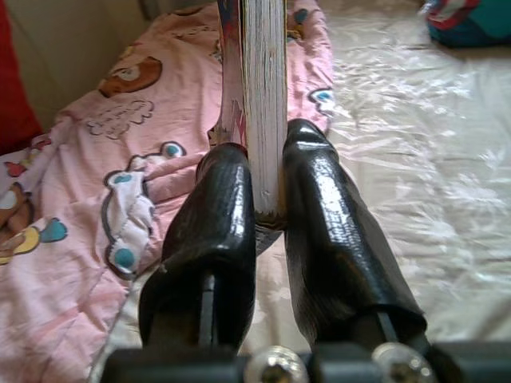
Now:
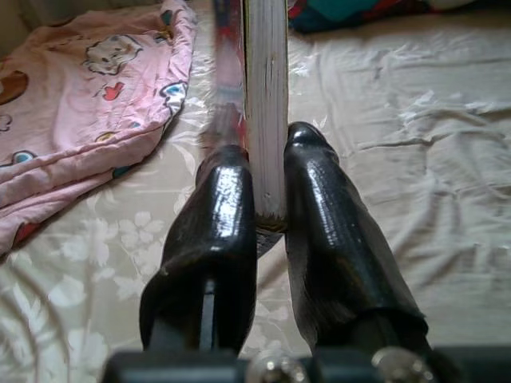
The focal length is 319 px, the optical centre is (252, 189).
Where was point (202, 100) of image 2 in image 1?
[347, 110]
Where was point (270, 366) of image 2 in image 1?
on the gripper
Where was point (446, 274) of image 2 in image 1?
out of view
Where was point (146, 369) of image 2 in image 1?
on the gripper
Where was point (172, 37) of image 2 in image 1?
[304, 38]
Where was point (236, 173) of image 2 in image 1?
moved
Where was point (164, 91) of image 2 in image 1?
[313, 96]
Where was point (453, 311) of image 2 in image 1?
out of view
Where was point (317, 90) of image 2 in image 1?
[484, 115]
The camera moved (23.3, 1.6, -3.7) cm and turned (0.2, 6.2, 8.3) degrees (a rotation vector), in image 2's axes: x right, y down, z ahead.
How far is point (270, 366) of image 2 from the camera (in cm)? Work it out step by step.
In image 1: it moves with the camera, so can't triangulate
Depth by eye ~ 5.2 cm
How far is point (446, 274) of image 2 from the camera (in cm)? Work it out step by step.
In image 1: out of view, so can't triangulate
Depth by eye ~ 41.6 cm
